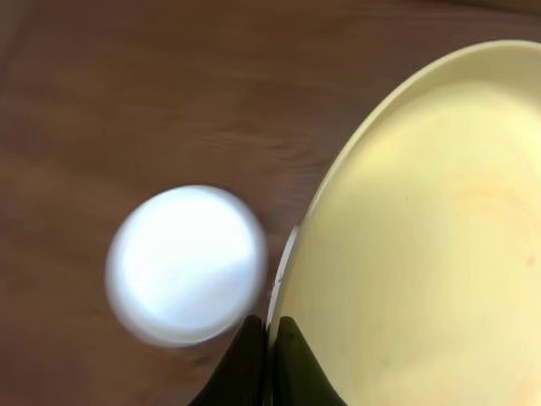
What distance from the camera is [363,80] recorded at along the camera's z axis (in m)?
0.489

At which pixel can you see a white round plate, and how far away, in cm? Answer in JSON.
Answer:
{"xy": [186, 264], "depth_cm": 45.0}

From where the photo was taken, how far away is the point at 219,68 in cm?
52.5

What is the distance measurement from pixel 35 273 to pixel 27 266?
1.6cm

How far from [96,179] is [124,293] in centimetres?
16.6

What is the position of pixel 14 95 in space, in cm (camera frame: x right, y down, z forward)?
(-40.1, -16.9, 56.6)

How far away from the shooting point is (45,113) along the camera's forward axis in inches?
21.61

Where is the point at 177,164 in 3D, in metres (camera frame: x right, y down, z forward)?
(-0.126, -0.053, 0.495)

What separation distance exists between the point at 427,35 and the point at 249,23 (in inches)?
9.86

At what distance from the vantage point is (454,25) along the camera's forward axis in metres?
0.492

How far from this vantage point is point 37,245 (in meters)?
0.493

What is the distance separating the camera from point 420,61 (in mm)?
485

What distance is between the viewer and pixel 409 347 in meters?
0.126

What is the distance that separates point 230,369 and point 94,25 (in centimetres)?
66.2

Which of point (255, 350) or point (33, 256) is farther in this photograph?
point (33, 256)

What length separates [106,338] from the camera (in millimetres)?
447

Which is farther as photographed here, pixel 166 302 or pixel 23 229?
pixel 23 229
